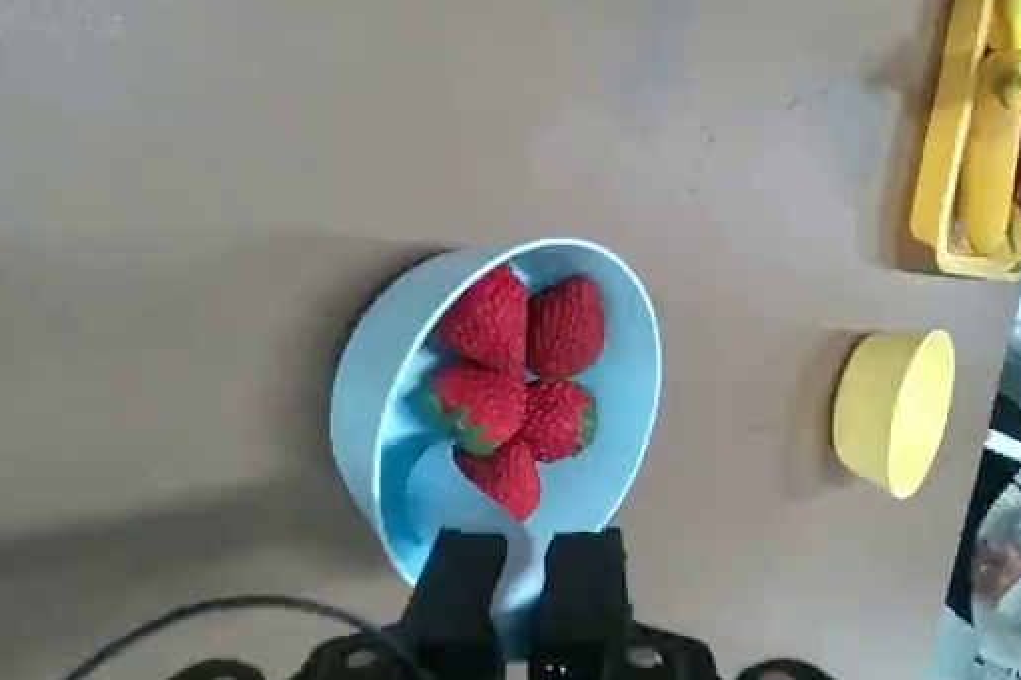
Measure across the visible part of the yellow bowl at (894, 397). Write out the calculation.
Real span ≈ 10.0 cm
Edges: (873, 481), (910, 334)
Apparent span = √((910 − 873)² + (481 − 334)²) = 152 px
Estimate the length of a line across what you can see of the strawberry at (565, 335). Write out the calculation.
Real span ≈ 3.2 cm
Edges: (565, 280), (565, 375)
Apparent span = 375 − 280 = 95 px
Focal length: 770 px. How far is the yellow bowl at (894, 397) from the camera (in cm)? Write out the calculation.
Distance from the camera = focal length × real span / apparent span = 770 × 10.0 / 152 = 50.7 cm
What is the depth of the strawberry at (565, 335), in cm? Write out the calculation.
Distance from the camera = focal length × real span / apparent span = 770 × 3.2 / 95 = 25.9 cm
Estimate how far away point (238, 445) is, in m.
0.22
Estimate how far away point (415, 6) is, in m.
0.23
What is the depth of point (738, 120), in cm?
37.5
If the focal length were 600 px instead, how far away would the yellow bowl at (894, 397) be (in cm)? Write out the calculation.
Distance from the camera = focal length × real span / apparent span = 600 × 10.0 / 152 = 39.5 cm
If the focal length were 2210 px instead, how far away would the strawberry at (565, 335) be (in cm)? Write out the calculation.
Distance from the camera = focal length × real span / apparent span = 2210 × 3.2 / 95 = 74.4 cm
